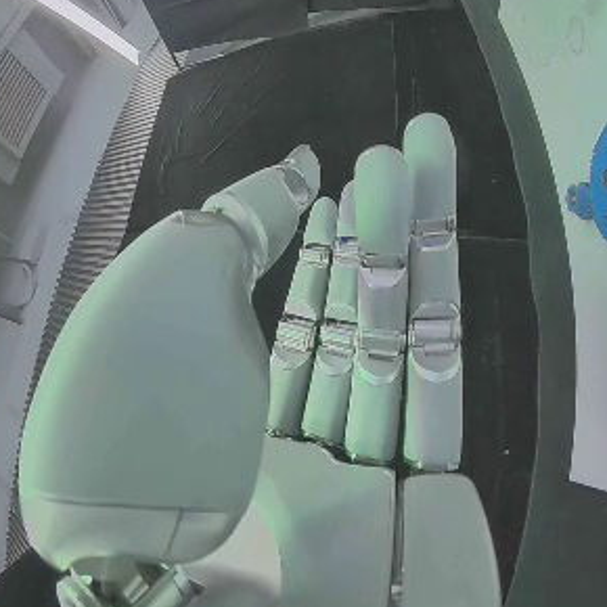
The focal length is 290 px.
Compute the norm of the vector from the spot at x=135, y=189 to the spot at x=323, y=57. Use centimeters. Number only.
87.6
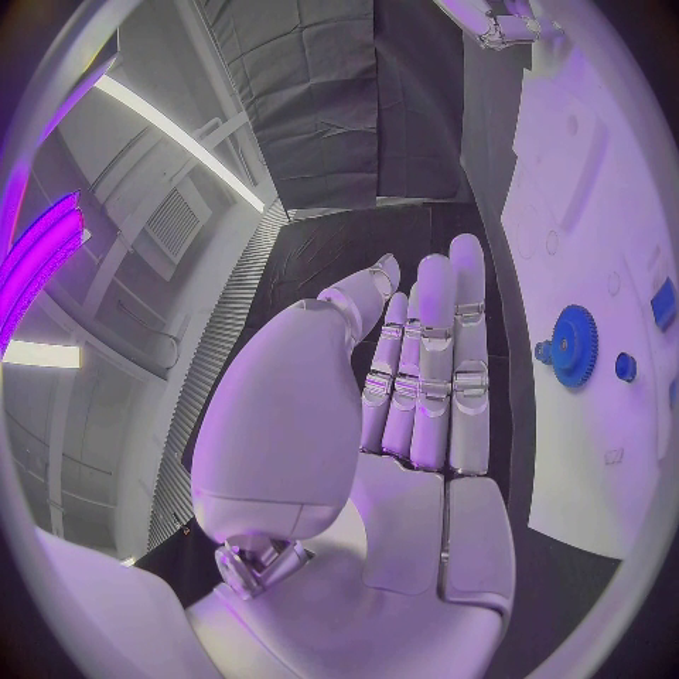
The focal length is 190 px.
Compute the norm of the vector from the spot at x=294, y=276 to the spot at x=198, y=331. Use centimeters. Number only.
82.8
